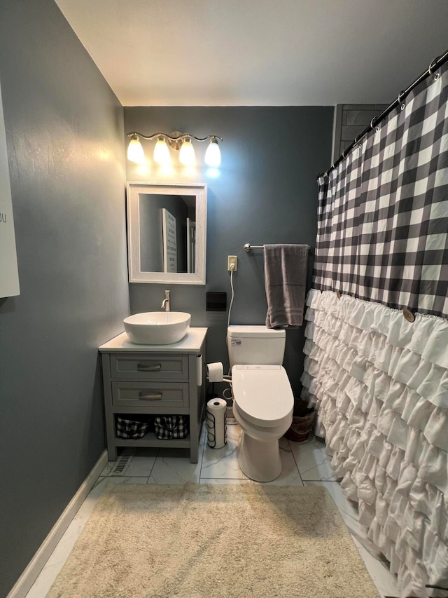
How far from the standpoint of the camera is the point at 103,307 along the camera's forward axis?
1472 millimetres

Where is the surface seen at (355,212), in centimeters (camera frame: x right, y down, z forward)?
(70, -46, 126)

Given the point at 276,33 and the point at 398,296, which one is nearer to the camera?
the point at 398,296

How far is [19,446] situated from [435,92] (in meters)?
1.87

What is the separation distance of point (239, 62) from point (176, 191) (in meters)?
0.81

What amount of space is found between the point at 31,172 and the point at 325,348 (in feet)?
5.61

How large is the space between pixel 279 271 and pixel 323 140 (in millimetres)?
1009

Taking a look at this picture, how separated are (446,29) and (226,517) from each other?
2.60 metres

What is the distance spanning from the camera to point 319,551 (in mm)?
1021

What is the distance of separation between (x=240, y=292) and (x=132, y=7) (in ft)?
5.23

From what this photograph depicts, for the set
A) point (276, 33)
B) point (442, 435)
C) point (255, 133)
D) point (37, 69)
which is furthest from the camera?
point (255, 133)

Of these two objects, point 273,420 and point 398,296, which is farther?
point 273,420

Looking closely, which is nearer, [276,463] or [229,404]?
[276,463]

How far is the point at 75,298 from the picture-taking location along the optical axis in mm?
1178

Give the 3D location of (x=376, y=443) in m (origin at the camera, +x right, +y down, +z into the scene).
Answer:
(0.65, 0.61, 1.00)

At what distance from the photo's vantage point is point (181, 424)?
1.49 m

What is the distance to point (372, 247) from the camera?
3.64 ft

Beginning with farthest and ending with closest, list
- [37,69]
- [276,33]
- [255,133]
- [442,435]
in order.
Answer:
1. [255,133]
2. [276,33]
3. [37,69]
4. [442,435]

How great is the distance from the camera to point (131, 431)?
4.91ft

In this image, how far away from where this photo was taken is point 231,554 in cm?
100

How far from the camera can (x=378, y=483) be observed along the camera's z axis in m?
0.97

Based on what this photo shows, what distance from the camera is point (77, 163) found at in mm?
1180

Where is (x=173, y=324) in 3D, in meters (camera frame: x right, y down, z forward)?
(-0.30, 0.15, 1.40)
